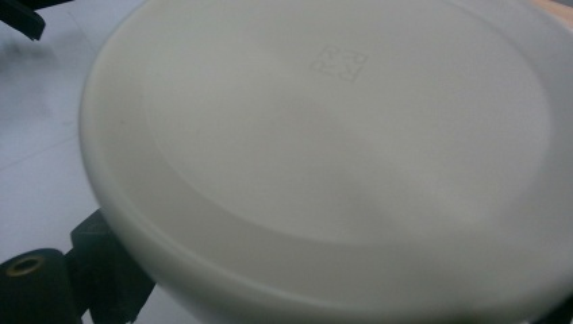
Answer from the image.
how about pixel (20, 128), is it farther than 7 inches from the camera
1. No 2. Yes
Answer:
2. Yes
In terms of distance from the camera, by what margin does pixel (37, 110) exceed pixel (33, 193)?
1. 2.0 inches 2. 4.2 inches
Answer:
1. 2.0 inches
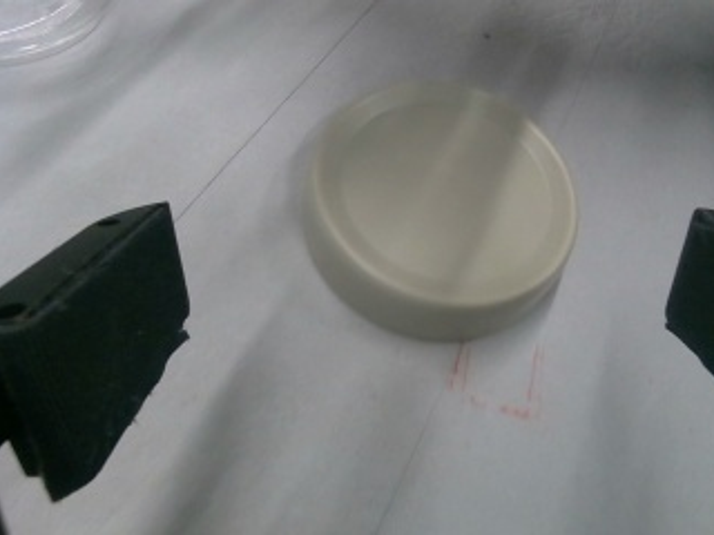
how about pixel (23, 489), is it farther than 7.9 inches from the camera
1. No 2. Yes
Answer:
1. No
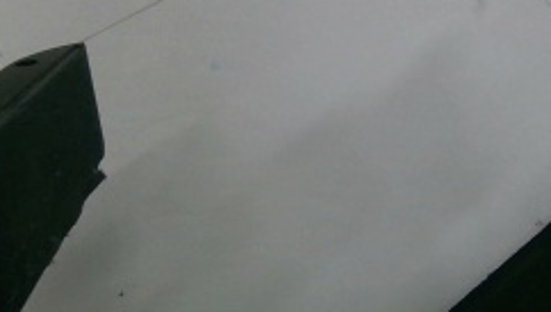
how about pixel (513, 281), is it farther than 10 inches from the camera
1. Yes 2. No
Answer:
2. No
